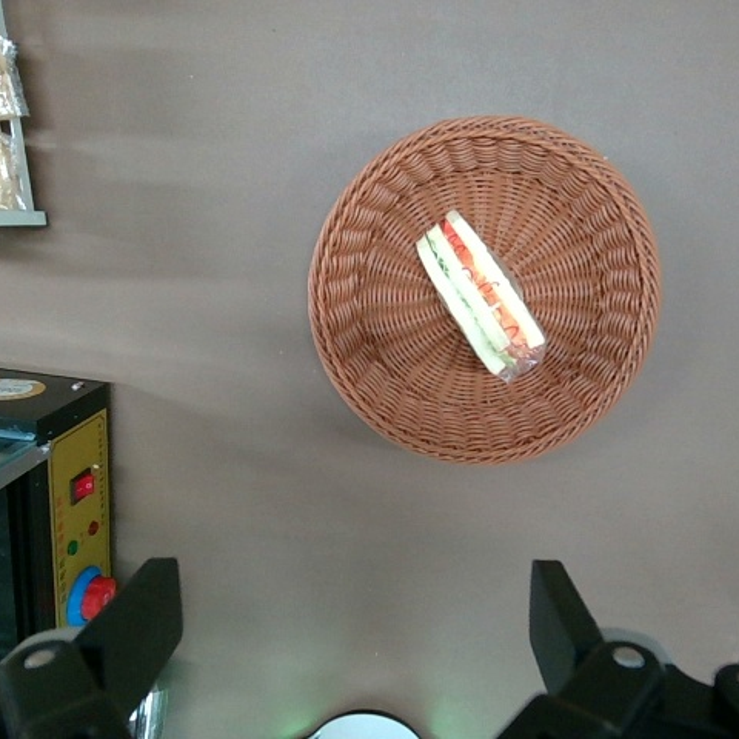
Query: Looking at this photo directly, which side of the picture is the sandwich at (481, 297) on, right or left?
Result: Right
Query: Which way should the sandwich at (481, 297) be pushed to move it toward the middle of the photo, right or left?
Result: Left
